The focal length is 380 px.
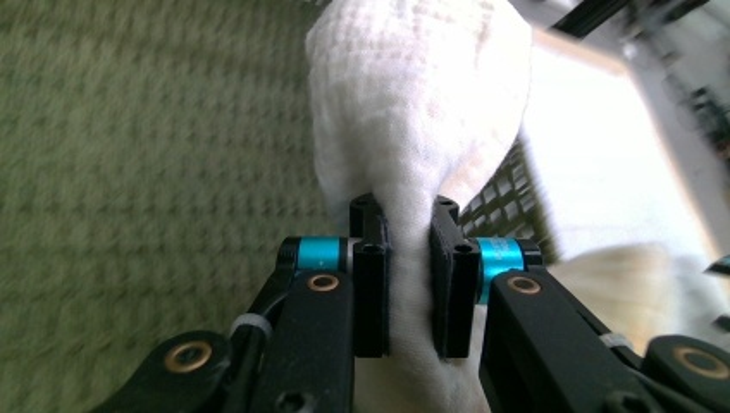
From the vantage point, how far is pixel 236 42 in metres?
0.269

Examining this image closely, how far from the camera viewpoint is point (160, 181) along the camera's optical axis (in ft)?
0.691

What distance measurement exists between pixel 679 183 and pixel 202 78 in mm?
710

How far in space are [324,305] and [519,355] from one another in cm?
3.3

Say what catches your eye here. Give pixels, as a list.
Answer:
- cloth (412, 110)

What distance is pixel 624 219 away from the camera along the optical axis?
468mm

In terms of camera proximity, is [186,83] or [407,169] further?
[186,83]

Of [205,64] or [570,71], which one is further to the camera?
[570,71]

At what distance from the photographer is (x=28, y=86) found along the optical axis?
0.640 ft

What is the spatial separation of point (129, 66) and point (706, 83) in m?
4.140

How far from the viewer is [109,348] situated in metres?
0.173

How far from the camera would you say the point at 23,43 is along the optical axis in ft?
0.658

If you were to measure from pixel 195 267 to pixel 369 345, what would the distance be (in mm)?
152

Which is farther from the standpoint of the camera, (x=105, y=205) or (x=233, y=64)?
(x=233, y=64)

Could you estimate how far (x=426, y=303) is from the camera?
9.2 centimetres

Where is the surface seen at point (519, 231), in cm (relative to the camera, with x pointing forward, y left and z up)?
(19.0, -7.8, -1.3)

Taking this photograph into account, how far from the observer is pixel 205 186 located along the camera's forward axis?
22.2 cm

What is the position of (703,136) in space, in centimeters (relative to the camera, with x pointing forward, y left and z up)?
(258.5, -235.7, 48.7)
